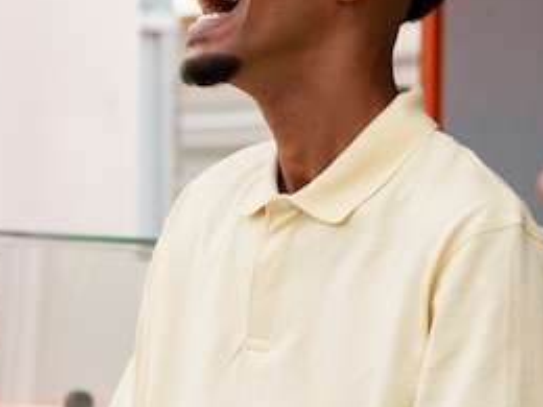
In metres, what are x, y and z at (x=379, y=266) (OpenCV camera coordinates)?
(0.12, 0.07, 2.21)

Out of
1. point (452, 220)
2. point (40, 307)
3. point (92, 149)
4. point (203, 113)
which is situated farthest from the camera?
point (203, 113)

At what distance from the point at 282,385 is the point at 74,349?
6.32 ft

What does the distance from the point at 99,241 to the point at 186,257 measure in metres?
1.53

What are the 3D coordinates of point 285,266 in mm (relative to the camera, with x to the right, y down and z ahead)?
(16, 75, 2297)

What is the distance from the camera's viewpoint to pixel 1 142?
4843 mm

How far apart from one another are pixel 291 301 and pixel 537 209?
4.87 ft

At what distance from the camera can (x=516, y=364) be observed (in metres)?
2.07

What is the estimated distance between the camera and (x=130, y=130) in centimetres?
514

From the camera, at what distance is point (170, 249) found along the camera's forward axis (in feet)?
8.14

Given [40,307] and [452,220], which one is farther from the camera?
[40,307]

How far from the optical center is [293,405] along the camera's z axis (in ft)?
7.20

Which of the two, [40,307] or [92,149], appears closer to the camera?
[40,307]

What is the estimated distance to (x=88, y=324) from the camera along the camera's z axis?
4048 millimetres

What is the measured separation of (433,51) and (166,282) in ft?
5.40

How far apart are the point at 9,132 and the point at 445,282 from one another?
114 inches

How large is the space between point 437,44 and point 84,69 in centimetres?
133

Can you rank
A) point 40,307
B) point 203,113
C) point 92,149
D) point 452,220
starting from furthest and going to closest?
point 203,113, point 92,149, point 40,307, point 452,220

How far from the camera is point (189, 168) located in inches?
242

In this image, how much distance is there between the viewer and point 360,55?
95.0 inches

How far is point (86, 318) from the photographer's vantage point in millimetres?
4048

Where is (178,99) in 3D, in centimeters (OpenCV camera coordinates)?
(-31, -35, 645)

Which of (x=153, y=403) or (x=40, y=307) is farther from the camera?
(x=40, y=307)
